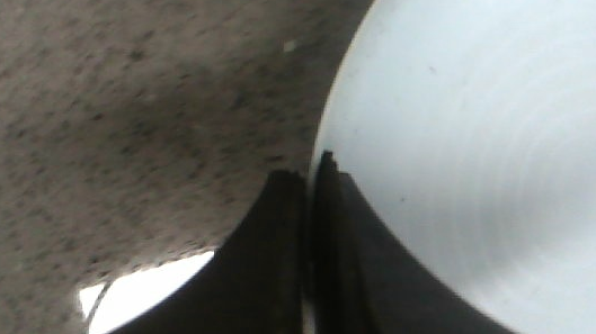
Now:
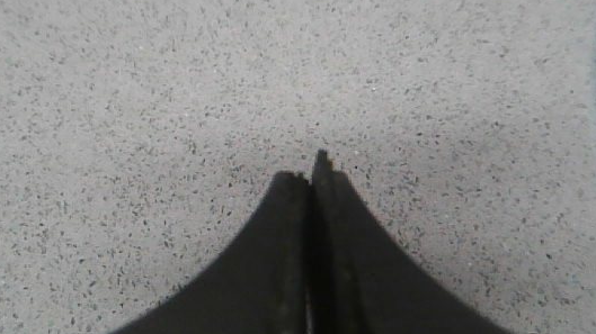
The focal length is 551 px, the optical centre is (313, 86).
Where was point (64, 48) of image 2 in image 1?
out of view
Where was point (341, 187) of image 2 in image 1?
on the gripper
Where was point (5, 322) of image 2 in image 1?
out of view
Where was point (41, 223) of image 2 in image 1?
out of view
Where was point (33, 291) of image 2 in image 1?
out of view
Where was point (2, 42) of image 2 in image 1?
out of view
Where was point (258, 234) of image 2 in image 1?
on the gripper
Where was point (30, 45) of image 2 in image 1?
out of view
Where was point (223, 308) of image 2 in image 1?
on the gripper
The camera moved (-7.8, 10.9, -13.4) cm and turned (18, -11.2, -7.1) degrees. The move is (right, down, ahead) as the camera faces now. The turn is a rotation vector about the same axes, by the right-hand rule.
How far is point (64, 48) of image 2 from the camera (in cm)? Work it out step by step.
Match in image 1: out of view, so can't triangulate
Estimated depth: about 32.8 cm
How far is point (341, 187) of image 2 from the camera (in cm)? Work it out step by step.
Match in image 1: it moves with the camera, so can't triangulate
Estimated depth: about 11.1 cm
